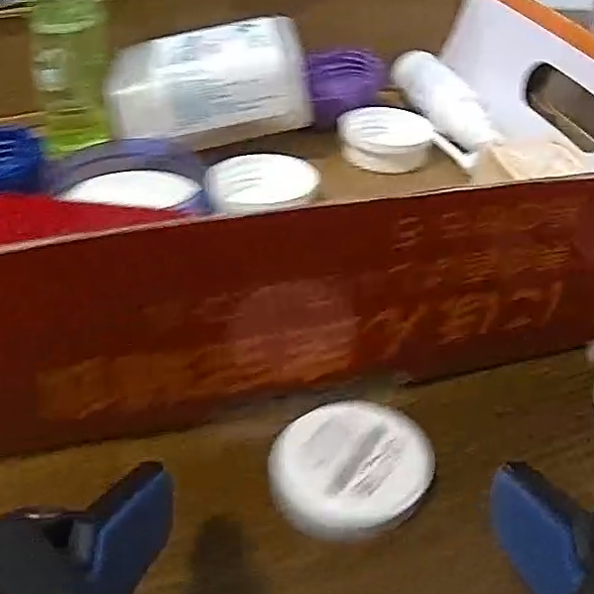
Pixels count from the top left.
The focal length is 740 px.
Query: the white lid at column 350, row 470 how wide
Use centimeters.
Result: 4.4 centimeters wide.
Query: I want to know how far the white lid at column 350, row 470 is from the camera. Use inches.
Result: I'd estimate 7.4 inches.
